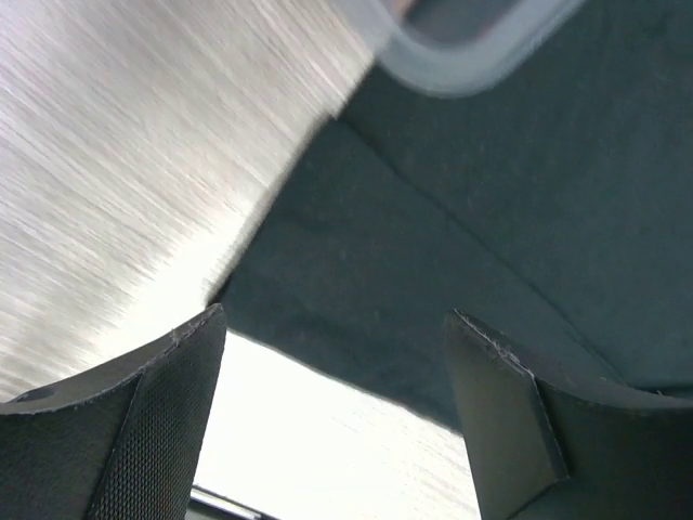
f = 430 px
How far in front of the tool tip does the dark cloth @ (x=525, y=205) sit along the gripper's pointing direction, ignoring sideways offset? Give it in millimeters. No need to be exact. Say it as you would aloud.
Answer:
One hundred forty-three millimetres
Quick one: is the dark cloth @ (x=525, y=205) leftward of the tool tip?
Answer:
No
